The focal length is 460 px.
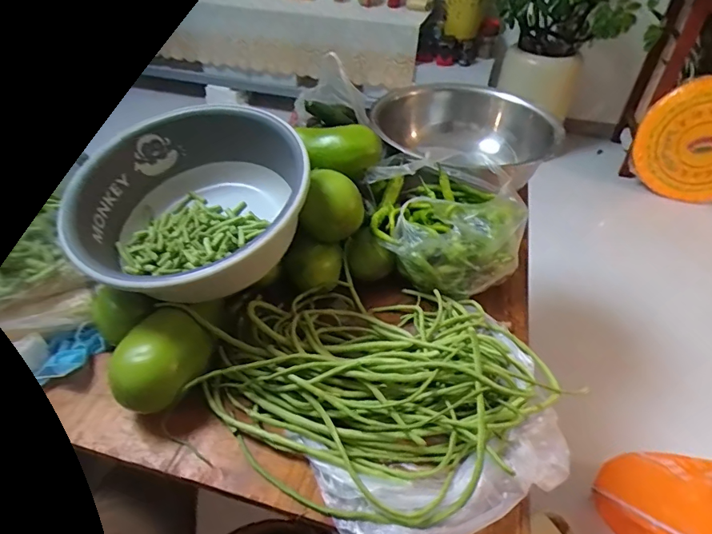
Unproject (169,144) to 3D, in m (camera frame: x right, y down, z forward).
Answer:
(-0.272, -0.179, 0.671)

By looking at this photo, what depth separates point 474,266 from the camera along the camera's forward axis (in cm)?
64.3

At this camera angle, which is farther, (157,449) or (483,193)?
(483,193)

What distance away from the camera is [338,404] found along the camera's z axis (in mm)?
529

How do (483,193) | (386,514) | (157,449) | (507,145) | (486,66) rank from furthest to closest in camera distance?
(486,66), (507,145), (483,193), (157,449), (386,514)

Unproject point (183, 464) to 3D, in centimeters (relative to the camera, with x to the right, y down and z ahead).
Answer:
(-19.0, 21.8, 50.6)

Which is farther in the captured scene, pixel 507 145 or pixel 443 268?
pixel 507 145

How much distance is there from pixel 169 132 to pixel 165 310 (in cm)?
26.9

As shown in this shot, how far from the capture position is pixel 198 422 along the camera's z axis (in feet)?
1.781

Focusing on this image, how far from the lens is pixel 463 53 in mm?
2072

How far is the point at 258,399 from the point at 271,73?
6.416 feet

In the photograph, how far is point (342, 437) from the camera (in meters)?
0.518

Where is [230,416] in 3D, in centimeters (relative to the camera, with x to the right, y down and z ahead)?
(-14.7, 17.4, 53.5)

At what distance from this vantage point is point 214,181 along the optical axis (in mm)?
708

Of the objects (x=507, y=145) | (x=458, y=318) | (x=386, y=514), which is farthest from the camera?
(x=507, y=145)

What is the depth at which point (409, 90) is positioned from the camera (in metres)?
0.965

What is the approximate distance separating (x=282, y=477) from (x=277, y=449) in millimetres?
30

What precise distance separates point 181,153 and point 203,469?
443 millimetres

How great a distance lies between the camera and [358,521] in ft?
1.529

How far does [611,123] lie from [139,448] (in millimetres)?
2380

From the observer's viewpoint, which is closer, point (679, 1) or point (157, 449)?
point (157, 449)

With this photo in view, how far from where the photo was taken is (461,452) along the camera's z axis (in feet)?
1.696

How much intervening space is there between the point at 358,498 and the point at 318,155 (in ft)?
1.639
